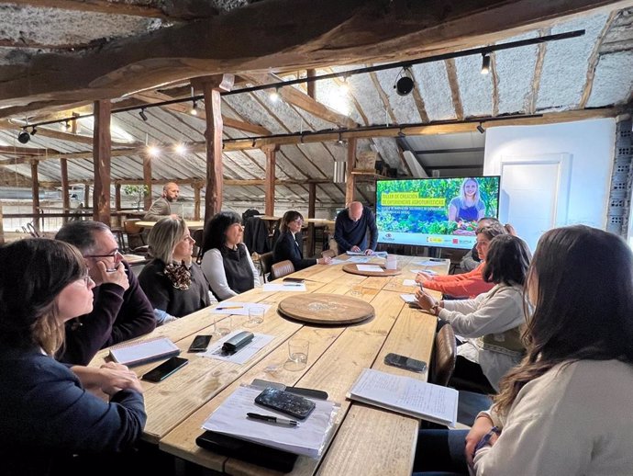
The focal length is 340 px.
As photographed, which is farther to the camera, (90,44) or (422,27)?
(90,44)

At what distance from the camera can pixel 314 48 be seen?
1791mm

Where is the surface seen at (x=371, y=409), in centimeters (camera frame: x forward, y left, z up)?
(102, -16, -52)

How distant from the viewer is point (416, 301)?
6.71 ft

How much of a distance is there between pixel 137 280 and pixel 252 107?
523 centimetres

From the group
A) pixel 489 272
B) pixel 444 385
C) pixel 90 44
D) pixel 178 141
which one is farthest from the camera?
pixel 178 141

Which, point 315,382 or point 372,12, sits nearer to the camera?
point 315,382

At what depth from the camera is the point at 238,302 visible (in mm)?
2002

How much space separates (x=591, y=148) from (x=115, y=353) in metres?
5.74

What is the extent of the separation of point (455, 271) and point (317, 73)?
389 centimetres

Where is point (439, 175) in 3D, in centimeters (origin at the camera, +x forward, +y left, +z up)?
(830, -303, 154)

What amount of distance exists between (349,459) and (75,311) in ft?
2.74

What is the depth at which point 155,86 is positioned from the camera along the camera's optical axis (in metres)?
2.54

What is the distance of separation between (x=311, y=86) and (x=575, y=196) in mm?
4086

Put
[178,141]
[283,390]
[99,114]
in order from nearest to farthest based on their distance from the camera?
[283,390] < [99,114] < [178,141]

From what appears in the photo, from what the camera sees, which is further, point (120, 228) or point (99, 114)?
point (120, 228)

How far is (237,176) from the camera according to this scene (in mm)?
9906

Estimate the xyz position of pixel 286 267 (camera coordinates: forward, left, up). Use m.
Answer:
(3.23, 0.28, -0.28)

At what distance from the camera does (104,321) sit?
4.38ft

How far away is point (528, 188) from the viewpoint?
4.91 meters

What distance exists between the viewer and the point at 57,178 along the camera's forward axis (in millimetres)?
13852

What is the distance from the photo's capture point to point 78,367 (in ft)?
3.54

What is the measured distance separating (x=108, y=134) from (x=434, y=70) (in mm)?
4217
